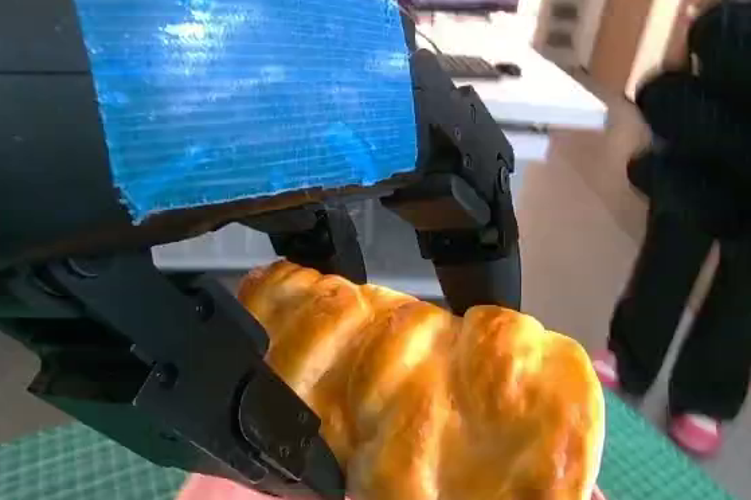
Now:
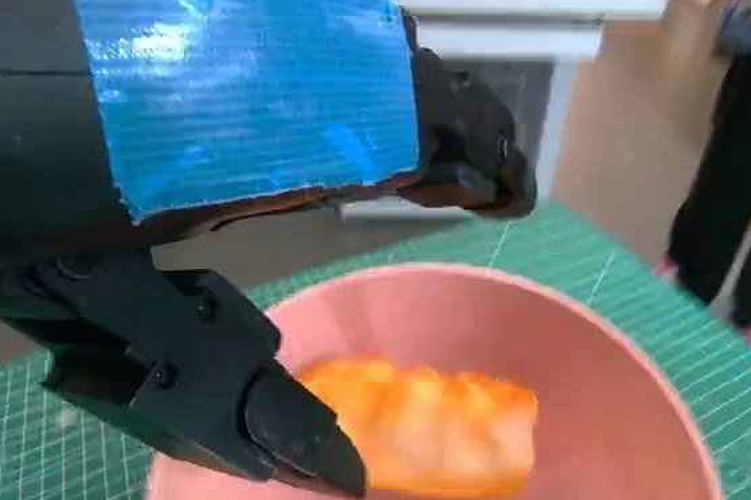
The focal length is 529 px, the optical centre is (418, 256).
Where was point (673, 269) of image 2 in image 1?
[613, 360]
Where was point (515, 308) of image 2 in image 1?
hidden
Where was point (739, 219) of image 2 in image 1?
[671, 314]
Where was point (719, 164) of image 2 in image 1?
[652, 263]
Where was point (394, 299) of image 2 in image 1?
hidden
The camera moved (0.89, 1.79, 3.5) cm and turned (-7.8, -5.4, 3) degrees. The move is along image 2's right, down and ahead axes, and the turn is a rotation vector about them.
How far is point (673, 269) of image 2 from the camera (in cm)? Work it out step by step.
In image 1: (613, 360)
Lens distortion: small
With the camera's turn undone = (613, 360) rotated by (7.8, 5.4, -3) degrees = (672, 278)
Disparity in y = 278 - 269 = 9 px, too small to triangulate
Estimated depth ~ 129.0 cm
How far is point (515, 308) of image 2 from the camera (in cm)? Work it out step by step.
In image 1: hidden, so can't triangulate
Estimated depth ~ 25.5 cm
